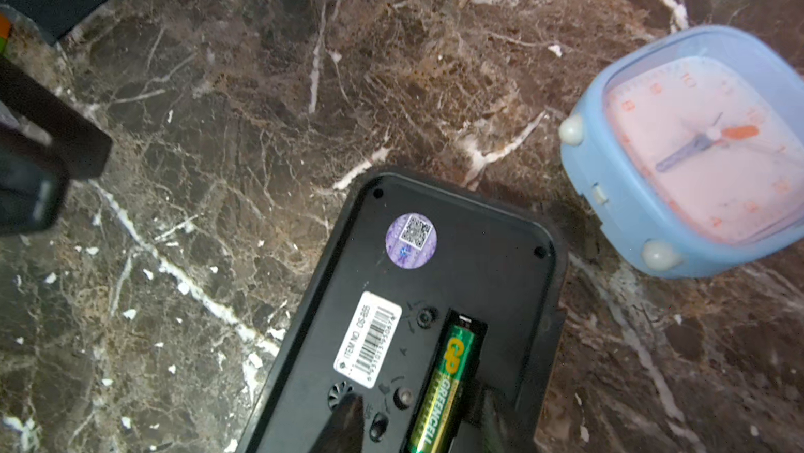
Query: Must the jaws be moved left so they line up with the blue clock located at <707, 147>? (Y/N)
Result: N
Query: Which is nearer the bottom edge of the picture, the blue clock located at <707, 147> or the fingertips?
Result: the fingertips
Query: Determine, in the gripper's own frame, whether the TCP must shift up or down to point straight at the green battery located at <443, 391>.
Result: down
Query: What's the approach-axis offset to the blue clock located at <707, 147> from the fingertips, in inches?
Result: 3.1 in
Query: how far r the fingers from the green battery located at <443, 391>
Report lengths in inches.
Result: 1.7 in
